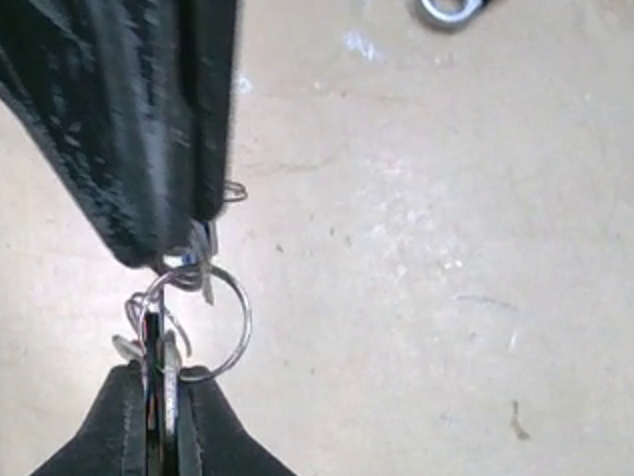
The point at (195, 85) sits 107 mm from the camera.
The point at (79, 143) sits 115 mm from the camera.
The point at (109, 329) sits 375 mm from the camera.
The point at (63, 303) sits 375 mm from the camera.
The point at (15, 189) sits 392 mm from the camera.
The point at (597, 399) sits 401 mm from the camera.
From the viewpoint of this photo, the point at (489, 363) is 399 mm away.
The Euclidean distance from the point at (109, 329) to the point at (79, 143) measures 272 mm.
